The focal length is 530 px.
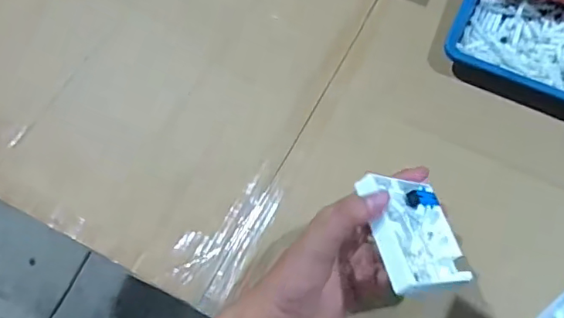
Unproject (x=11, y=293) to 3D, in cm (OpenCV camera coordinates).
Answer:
(-60.6, 30.2, 132.1)

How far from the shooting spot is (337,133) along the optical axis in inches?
23.11

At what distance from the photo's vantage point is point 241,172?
56.8cm

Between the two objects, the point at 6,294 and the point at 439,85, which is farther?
the point at 6,294

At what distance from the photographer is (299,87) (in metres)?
0.598

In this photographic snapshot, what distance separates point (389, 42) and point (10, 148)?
0.435 metres

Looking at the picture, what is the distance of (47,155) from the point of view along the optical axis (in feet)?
2.017

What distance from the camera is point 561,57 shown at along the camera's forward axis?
1.774 feet

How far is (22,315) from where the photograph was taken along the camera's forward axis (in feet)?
4.282

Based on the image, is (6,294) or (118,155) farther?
(6,294)

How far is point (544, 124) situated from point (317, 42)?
272 mm

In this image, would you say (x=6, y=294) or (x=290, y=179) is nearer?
(x=290, y=179)

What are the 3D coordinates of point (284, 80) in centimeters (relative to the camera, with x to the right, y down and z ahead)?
(0.5, -8.8, 60.0)

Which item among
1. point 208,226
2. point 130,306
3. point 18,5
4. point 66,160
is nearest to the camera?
point 208,226

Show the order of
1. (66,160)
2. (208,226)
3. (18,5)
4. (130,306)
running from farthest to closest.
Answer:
(130,306)
(18,5)
(66,160)
(208,226)

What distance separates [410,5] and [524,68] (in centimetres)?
15.9

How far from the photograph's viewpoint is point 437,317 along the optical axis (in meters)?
0.487

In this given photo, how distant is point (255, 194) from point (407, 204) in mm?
197

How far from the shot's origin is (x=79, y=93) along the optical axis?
651mm

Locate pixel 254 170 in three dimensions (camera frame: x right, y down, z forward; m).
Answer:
(-0.027, 0.011, 0.568)

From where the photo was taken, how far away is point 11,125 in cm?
63.1

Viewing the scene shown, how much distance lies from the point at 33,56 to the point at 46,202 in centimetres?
19.6

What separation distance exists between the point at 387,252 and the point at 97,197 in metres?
0.340
